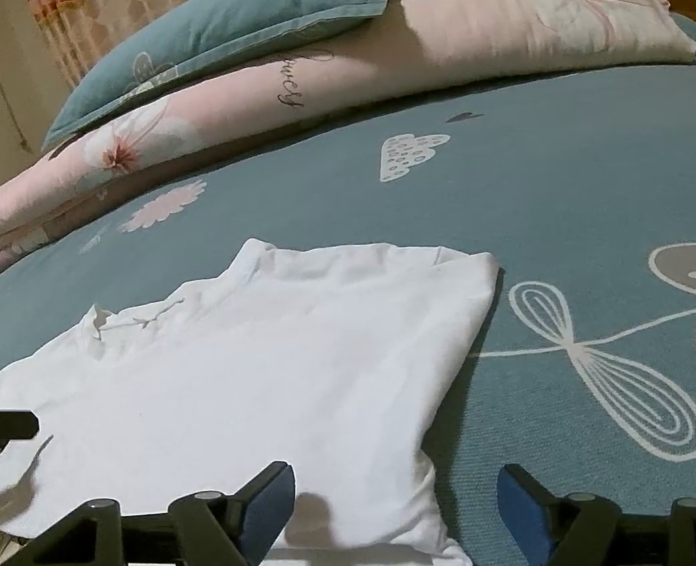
**What's the depth of the spot at pixel column 108, row 279 in this frame?
(A) 503 mm (B) 1024 mm**
A

**Report the depth value at the spot at pixel column 537, row 487.
(A) 64 mm (B) 100 mm**
B

**Which is closer to the camera if you compare the spot at pixel column 267, row 74 and the spot at pixel column 93, row 291?
(A) the spot at pixel column 93, row 291 (B) the spot at pixel column 267, row 74**
A

**Could you figure out which of the spot at pixel column 687, row 349 and the spot at pixel column 6, row 392 is farther away?
(A) the spot at pixel column 687, row 349 (B) the spot at pixel column 6, row 392**
B

**Tell me the distance between the camera and the spot at pixel column 214, row 380.
(A) 502 mm (B) 56 mm (C) 242 mm (D) 117 mm**
C

